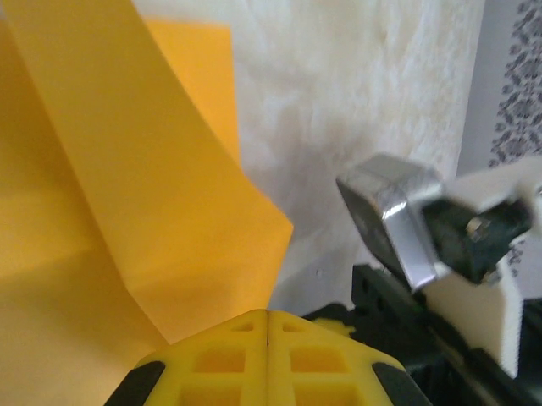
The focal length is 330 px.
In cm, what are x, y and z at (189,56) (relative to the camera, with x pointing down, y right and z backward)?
(-4.4, -2.2, -9.7)

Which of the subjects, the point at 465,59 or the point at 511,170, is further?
the point at 465,59

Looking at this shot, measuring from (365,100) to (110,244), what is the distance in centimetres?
17.3

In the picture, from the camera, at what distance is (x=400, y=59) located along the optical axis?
0.792 ft

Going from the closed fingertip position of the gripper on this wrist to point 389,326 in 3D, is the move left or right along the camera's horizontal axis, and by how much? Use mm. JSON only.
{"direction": "right", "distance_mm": 49}

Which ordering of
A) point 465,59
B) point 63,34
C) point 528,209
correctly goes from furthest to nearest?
point 465,59, point 528,209, point 63,34

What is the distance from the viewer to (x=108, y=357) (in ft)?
0.309

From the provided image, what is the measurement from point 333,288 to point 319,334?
14.3 cm

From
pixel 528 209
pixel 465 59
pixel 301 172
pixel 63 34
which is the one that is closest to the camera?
pixel 63 34

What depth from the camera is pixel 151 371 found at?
6.1 cm

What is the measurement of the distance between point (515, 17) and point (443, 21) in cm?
30.0

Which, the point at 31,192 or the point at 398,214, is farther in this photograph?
the point at 398,214

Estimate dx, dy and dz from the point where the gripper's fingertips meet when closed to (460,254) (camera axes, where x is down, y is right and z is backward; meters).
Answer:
(-0.020, 0.057, -0.005)

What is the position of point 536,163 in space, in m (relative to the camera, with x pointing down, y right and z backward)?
(-0.013, 0.084, -0.103)

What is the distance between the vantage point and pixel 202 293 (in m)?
0.117

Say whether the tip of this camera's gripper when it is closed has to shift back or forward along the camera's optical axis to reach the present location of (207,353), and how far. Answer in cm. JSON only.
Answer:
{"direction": "back", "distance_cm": 2.3}

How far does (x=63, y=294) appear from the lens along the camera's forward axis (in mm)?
81

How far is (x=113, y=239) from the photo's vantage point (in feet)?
0.279

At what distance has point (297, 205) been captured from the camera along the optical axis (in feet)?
0.532

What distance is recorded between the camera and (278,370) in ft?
0.203

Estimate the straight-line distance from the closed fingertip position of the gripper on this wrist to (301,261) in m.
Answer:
0.083

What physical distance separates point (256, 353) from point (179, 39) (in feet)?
0.278

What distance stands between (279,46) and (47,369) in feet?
0.423

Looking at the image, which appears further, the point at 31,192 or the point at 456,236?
the point at 456,236

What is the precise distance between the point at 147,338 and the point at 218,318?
0.095ft

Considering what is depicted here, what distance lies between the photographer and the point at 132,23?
0.078 metres

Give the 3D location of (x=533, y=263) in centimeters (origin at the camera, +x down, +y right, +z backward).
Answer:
(9.3, 43.4, -53.2)
